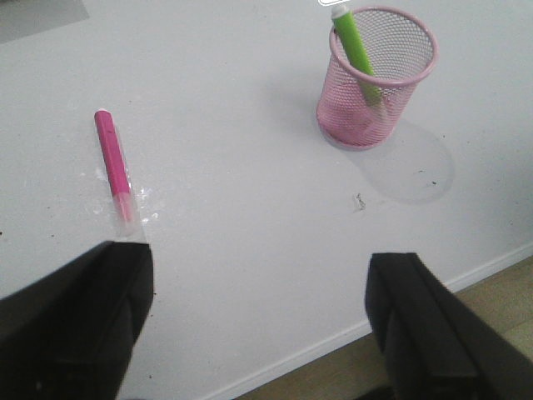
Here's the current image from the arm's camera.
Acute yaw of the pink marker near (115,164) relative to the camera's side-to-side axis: 71°
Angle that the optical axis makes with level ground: 65°
